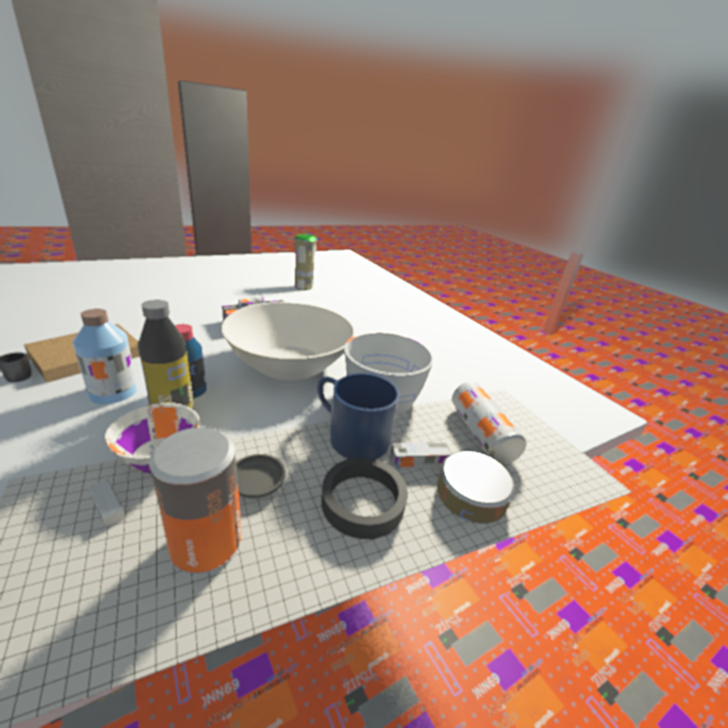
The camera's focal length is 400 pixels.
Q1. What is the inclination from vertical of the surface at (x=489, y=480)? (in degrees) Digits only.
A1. 90

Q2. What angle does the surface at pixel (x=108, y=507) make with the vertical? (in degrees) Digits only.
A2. 89

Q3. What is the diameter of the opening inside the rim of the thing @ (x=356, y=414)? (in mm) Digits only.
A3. 80

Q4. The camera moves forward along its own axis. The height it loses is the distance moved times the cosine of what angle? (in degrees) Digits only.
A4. 60

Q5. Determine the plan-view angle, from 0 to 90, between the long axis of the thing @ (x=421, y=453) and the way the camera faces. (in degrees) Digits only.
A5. 78

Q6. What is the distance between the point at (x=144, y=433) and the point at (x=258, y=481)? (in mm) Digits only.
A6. 159

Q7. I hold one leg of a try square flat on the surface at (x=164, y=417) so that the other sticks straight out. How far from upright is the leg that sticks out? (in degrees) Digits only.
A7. 65

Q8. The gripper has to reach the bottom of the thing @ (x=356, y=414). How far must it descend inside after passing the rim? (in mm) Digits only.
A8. 78

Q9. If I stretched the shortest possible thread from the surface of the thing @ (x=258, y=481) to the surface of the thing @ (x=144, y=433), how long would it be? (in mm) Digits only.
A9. 52

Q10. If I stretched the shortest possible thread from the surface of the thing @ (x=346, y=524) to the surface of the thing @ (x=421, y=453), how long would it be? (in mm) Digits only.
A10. 19

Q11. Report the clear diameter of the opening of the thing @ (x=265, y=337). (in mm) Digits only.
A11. 213

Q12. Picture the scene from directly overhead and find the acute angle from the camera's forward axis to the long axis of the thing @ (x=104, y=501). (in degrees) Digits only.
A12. 47

